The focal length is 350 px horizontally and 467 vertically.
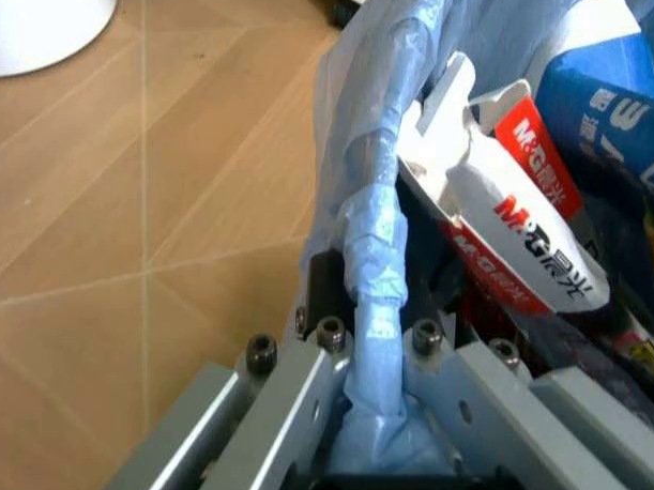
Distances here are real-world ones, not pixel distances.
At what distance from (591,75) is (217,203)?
1.582 feet

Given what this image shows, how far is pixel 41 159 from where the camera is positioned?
51.6cm

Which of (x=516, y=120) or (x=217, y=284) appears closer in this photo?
(x=516, y=120)

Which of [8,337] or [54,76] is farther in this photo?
[54,76]

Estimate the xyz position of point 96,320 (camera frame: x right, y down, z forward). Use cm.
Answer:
(-29.2, 7.2, 43.8)

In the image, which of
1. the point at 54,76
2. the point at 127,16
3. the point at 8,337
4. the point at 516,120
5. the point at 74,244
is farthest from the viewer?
the point at 127,16

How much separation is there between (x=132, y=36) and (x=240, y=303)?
18.29 inches

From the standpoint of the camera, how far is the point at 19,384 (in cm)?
39.7

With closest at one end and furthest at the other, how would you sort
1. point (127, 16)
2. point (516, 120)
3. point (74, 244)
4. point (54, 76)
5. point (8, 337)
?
point (516, 120) → point (8, 337) → point (74, 244) → point (54, 76) → point (127, 16)

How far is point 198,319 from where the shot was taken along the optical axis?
1.493ft

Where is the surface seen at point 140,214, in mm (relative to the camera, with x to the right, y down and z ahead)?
(-271, -33, 503)

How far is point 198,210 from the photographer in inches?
20.47

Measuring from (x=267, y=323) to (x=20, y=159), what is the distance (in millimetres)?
416

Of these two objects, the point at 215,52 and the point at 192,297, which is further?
the point at 215,52

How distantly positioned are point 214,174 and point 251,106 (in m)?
0.129

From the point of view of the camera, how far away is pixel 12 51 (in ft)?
1.770

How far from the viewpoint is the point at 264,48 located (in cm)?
68.4

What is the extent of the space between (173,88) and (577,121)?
2.054 ft

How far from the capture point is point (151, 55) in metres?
0.632

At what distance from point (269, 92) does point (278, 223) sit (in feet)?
0.705

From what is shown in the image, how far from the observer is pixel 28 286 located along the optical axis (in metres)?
0.442

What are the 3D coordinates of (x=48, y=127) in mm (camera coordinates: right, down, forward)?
(-436, -138, 539)

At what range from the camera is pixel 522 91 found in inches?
4.75
